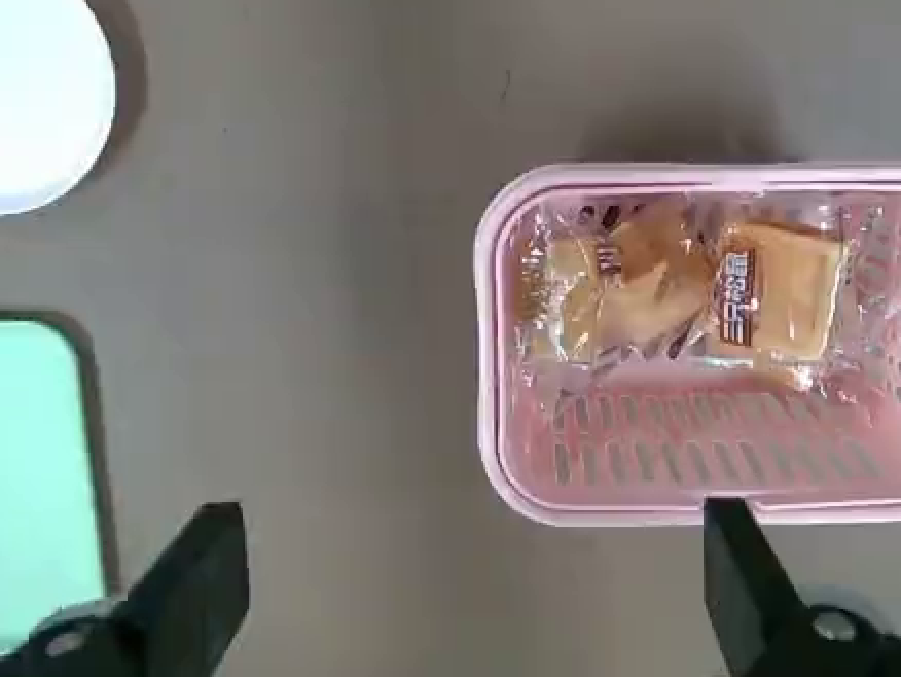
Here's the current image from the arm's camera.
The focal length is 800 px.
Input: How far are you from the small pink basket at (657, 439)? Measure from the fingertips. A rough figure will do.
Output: 0.38 m
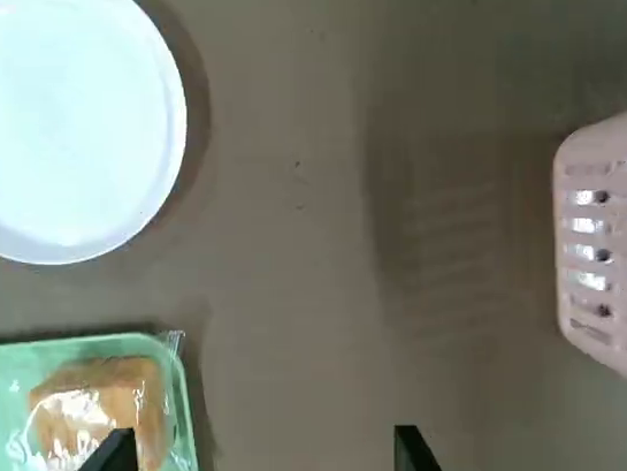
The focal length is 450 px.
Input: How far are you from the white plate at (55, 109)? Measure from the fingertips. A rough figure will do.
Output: 0.26 m
